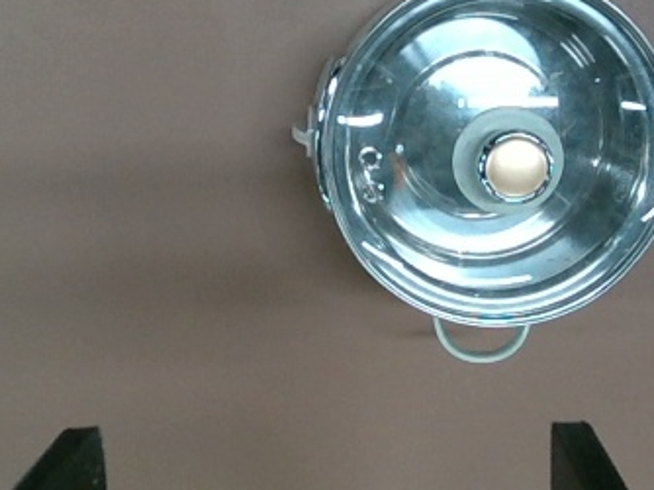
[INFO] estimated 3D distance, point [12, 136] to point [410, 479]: 45.6 centimeters.
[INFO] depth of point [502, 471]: 69.7 centimeters.
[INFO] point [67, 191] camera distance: 65.4 centimeters.
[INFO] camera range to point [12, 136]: 64.5 centimeters.
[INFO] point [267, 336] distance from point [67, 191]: 21.0 centimeters.
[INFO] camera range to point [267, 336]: 67.7 centimeters.
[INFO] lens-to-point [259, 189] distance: 64.4 centimeters.
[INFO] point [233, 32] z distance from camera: 61.3 centimeters.
